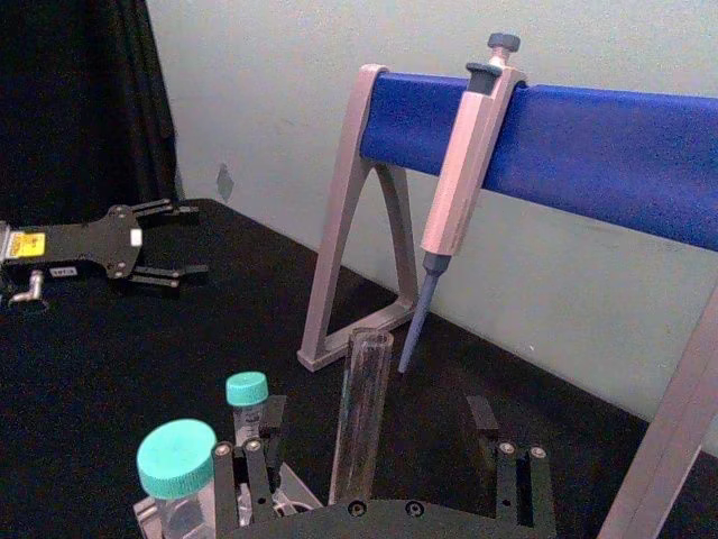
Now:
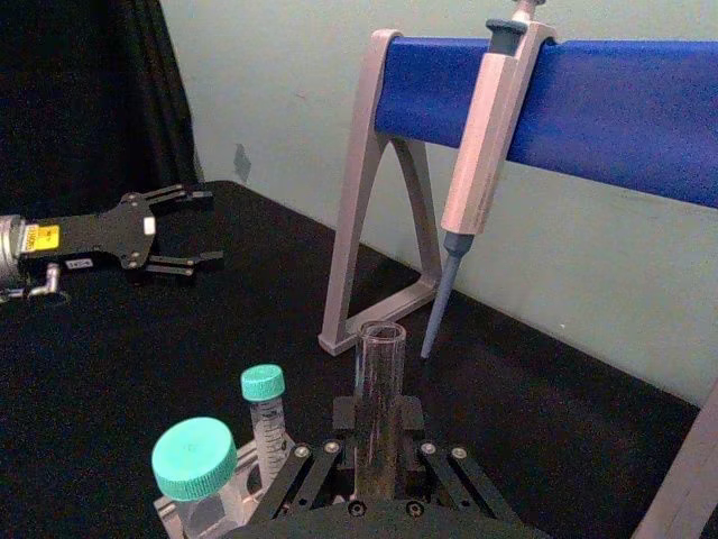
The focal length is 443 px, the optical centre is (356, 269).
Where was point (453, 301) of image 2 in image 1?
[428, 321]
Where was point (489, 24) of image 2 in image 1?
[469, 66]
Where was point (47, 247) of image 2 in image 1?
[32, 254]
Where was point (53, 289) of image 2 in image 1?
[36, 295]
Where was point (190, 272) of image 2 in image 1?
[175, 284]
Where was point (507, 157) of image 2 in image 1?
[483, 186]
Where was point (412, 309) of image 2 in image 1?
[389, 328]
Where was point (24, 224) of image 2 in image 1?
[9, 230]
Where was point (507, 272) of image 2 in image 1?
[480, 294]
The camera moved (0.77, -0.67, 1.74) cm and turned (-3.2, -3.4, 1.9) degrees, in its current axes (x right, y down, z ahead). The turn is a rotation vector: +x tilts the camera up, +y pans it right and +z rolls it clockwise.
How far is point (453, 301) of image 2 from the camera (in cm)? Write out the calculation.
Same point in image 1: (428, 321)
Lens distortion: small
With the camera's turn undone = (428, 321) rotated by (3.2, 3.4, -1.9) degrees = (456, 294)
Parallax in y = 294 − 301 = -7 px, too small to triangulate
Depth ≈ 49.0 cm
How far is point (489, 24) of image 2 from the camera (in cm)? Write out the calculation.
Same point in image 1: (469, 66)
Lens distortion: small
With the camera's turn undone = (469, 66) rotated by (3.2, 3.4, -1.9) degrees = (494, 27)
Parallax in x = 494 − 489 = 5 px, too small to triangulate
Depth ≈ 22.4 cm
